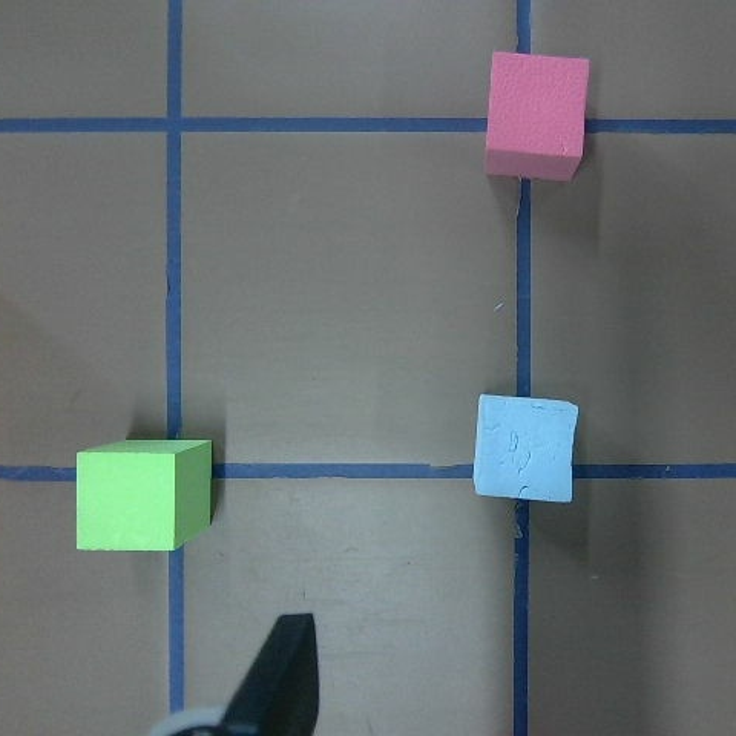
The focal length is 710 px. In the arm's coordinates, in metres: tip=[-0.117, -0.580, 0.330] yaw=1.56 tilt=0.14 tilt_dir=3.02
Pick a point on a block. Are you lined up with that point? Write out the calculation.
Block: pixel (535, 121)
Where the gripper would land: (491, 476)
Offset right in the image ≈ 0.031 m
Offset up in the image ≈ 0.214 m
Image right, in the arm's axes = (cos(yaw), sin(yaw)) = (cos(1.56), sin(1.56)) = (0.011, 1.000)
Image up, in the arm's axes = (-sin(yaw), cos(yaw)) = (-1.000, 0.011)
Move = offset right × image right + offset up × image up = 0.031 × (0.011, 1.000) + 0.214 × (-1.000, 0.011) = (-0.214, 0.033) m
Target = tip + move = (-0.117, -0.580) + (-0.214, 0.033) = (-0.331, -0.547) m
Length of the move = √((-0.214)² + 0.033²) = 0.217 m
Lined up (within 0.02 m)? 0.217 ≥ 0.02, so no
